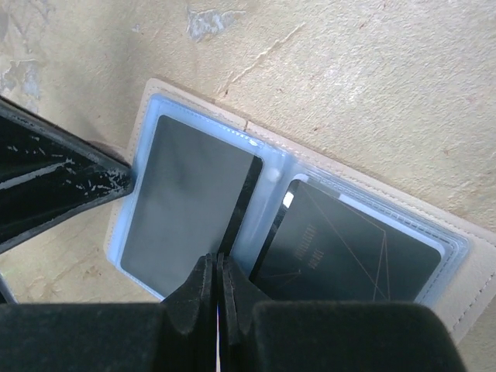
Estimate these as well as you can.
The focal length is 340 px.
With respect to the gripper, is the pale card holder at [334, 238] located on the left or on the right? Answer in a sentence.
In the photo, the pale card holder at [334, 238] is found to the right of the gripper.
